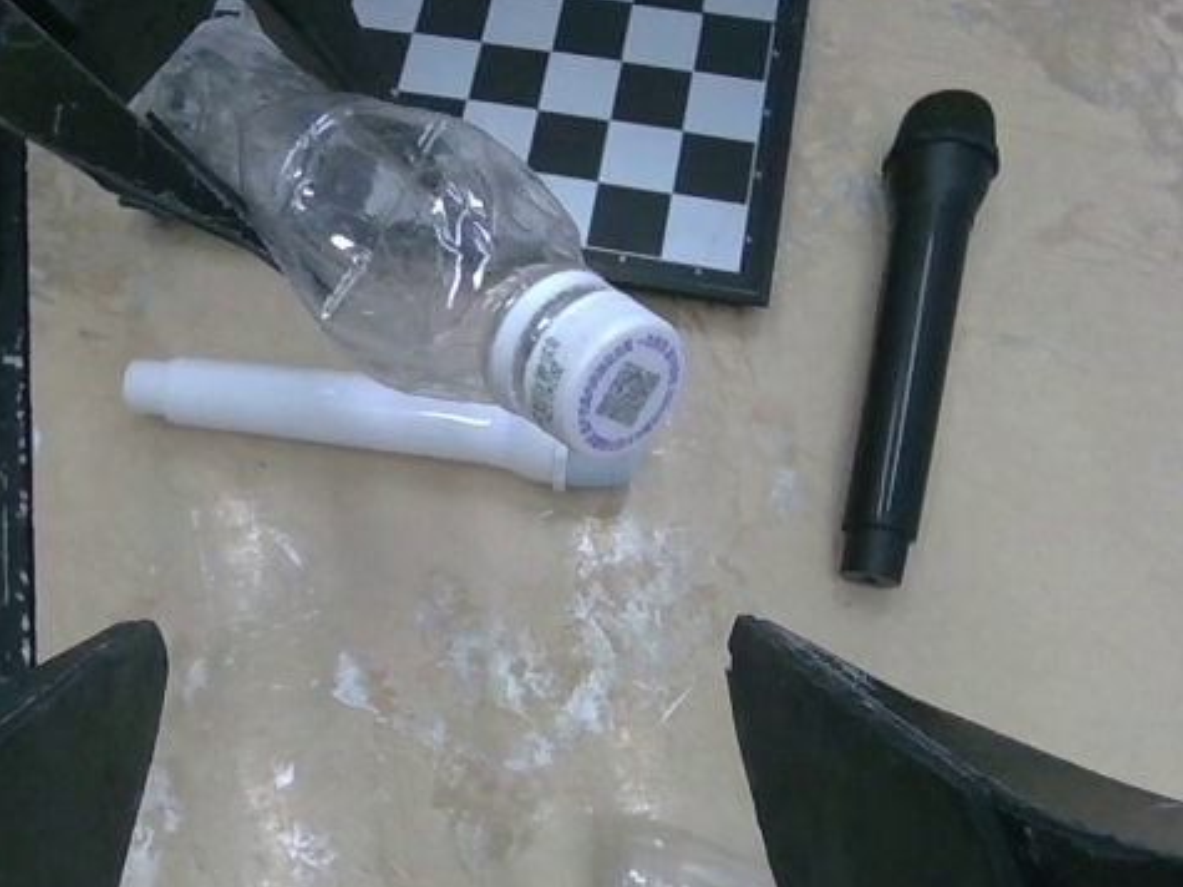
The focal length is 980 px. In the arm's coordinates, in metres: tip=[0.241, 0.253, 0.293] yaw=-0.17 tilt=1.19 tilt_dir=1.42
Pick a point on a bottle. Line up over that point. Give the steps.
Bottle: pixel (419, 237)
Spot straight below the gripper: (481, 769)
Gap right in the image ~ -0.007 m
Gap up in the image ~ 0.089 m
Image right, in the arm's axes = (cos(yaw), sin(yaw)) = (cos(-0.17), sin(-0.17)) = (0.986, -0.169)
Image up, in the arm's axes = (-sin(yaw), cos(yaw)) = (0.169, 0.986)
Move = gap right * image right + gap up * image up = -0.007 * (0.986, -0.169) + 0.089 * (0.169, 0.986) = (0.008, 0.089) m
New position = tip + move = (0.241, 0.253) + (0.008, 0.089) = (0.249, 0.342) m
Length of the move = sqrt(0.008**2 + 0.089**2) = 0.089 m
Lined up before moving (within 0.02 m)? 0.089 >= 0.02, so no
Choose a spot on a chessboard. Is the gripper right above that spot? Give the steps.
Chessboard: pixel (636, 68)
Spot straight below the gripper: (481, 769)
Gap right in the image ~ 0.078 m
Gap up in the image ~ 0.333 m
Image right, in the arm's axes = (cos(yaw), sin(yaw)) = (cos(-0.17), sin(-0.17)) = (0.986, -0.169)
Image up, in the arm's axes = (-sin(yaw), cos(yaw)) = (0.169, 0.986)
Move = gap right * image right + gap up * image up = 0.078 * (0.986, -0.169) + 0.333 * (0.169, 0.986) = (0.133, 0.315) m
New position = tip + move = (0.241, 0.253) + (0.133, 0.315) = (0.374, 0.568) m
Length of the move = sqrt(0.133**2 + 0.315**2) = 0.342 m
Lined up (within 0.02 m)? 0.342 >= 0.02, so no
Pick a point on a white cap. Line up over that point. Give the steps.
White cap: pixel (586, 362)
Spot straight below the gripper: (481, 769)
Gap right in the image ~ 0.024 m
Gap up in the image ~ 0.052 m
Image right, in the arm's axes = (cos(yaw), sin(yaw)) = (cos(-0.17), sin(-0.17)) = (0.986, -0.169)
Image up, in the arm's axes = (-sin(yaw), cos(yaw)) = (0.169, 0.986)
Move = gap right * image right + gap up * image up = 0.024 * (0.986, -0.169) + 0.052 * (0.169, 0.986) = (0.032, 0.047) m
New position = tip + move = (0.241, 0.253) + (0.032, 0.047) = (0.273, 0.300) m
Length of the move = sqrt(0.032**2 + 0.047**2) = 0.057 m
Lined up before moving (within 0.02 m)? 0.057 >= 0.02, so no
